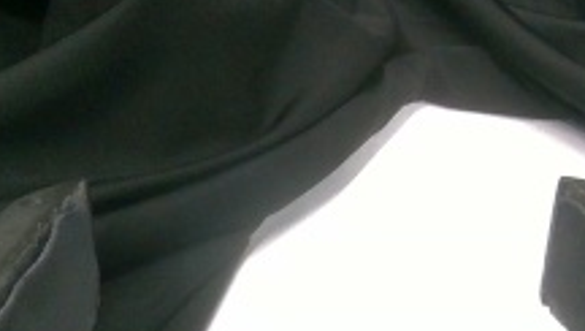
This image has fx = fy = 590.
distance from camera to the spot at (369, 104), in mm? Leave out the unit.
155
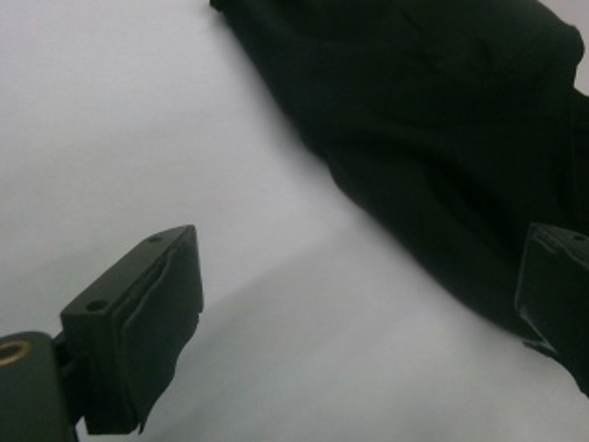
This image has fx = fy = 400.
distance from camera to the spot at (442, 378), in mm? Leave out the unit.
129
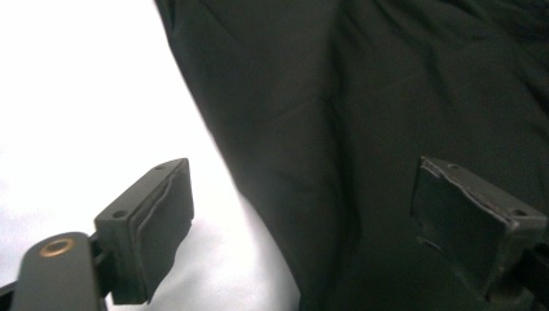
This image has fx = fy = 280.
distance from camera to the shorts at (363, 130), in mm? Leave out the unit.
146
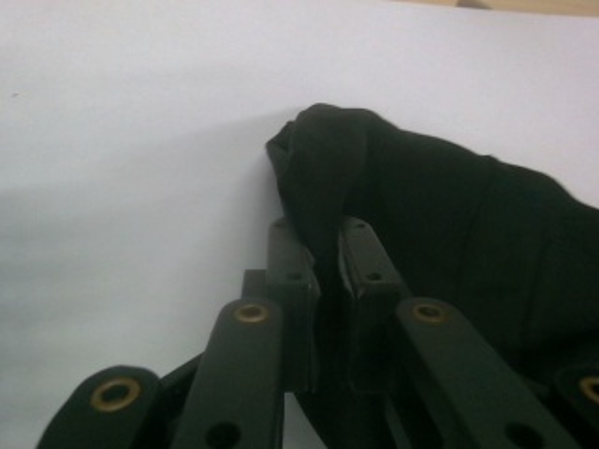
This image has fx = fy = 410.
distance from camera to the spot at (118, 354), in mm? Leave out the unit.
134
